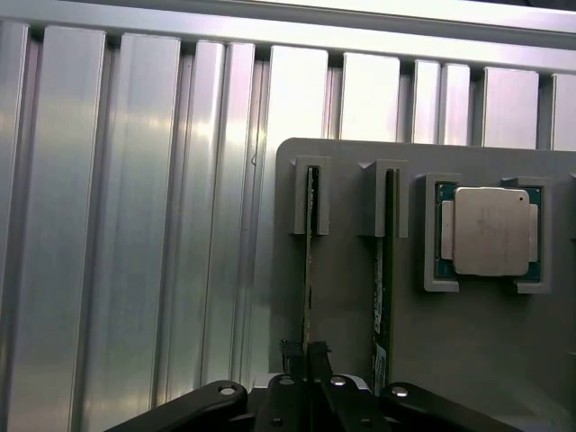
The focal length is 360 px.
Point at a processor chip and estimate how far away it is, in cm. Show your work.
Pixel: (490, 230)
Edge pixels: (436, 230), (539, 233)
Span in pixels = √((539 − 436)² + (233 − 230)²) = 103 px
Actual span ≈ 5.2 cm
Depth = focal length × actual span / span in pixels = 360 × 5.2 / 103 = 18.2 cm
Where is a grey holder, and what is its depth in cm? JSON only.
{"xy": [346, 307], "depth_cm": 17.9}
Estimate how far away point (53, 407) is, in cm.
17.7
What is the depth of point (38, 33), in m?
0.186
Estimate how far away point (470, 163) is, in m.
0.186
